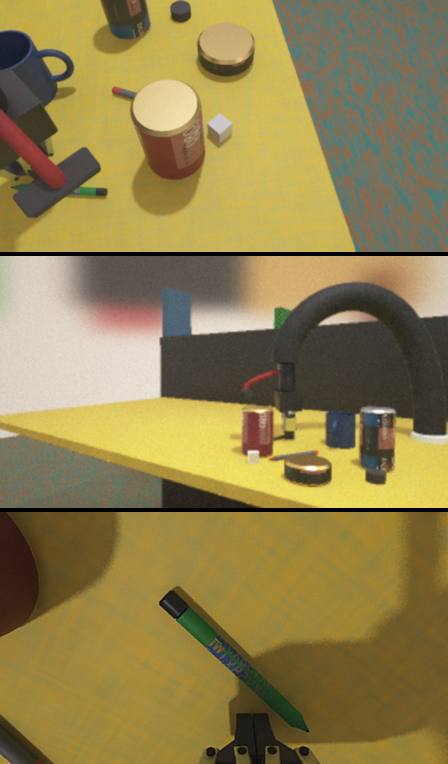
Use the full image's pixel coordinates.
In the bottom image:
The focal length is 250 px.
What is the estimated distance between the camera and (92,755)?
16.9 centimetres

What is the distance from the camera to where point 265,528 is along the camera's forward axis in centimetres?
11.1

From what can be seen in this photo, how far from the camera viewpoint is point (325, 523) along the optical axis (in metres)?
0.110

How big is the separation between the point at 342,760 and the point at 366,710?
42mm

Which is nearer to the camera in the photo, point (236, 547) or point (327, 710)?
point (236, 547)

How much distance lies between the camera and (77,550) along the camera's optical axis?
116 millimetres

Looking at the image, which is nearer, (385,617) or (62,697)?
(385,617)

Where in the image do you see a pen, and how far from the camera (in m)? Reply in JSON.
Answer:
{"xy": [231, 659], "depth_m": 0.127}

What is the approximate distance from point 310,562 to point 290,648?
45 millimetres

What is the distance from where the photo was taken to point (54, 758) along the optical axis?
170 mm

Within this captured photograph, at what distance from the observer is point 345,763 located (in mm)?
170

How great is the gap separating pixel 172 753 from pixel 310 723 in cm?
9.3

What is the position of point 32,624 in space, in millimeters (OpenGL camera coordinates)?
(-100, 7, -131)

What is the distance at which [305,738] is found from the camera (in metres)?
0.161

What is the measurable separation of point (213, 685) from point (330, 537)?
96 mm

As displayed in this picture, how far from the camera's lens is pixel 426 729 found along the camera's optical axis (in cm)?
15.8

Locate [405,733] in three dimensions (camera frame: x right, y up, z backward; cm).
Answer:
(11.6, -6.1, -15.9)
